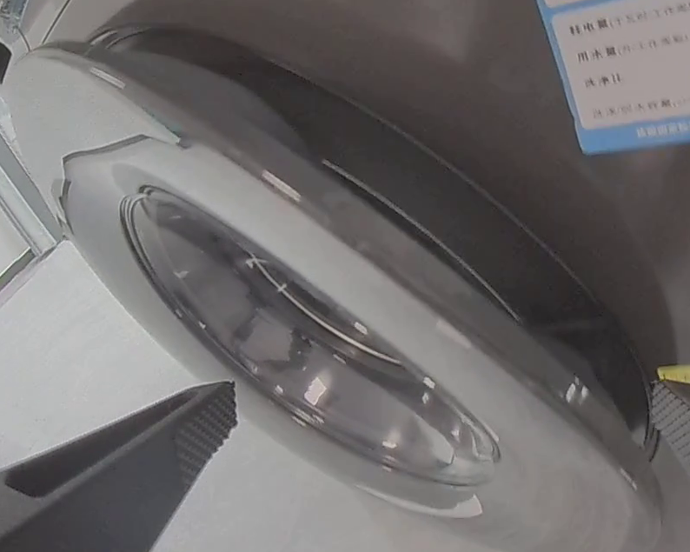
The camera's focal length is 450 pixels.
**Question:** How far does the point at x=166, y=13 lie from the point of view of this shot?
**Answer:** 14.5 cm

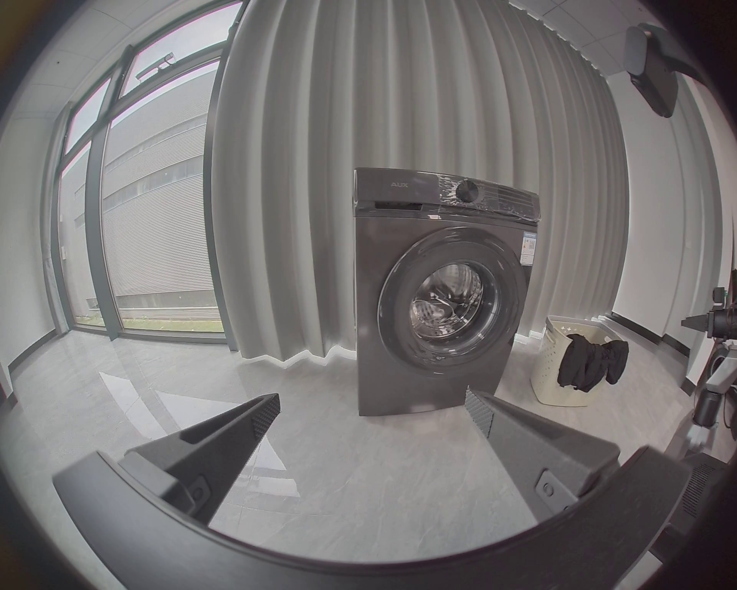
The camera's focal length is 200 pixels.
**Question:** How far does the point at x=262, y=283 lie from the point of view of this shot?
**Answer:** 89.3 cm

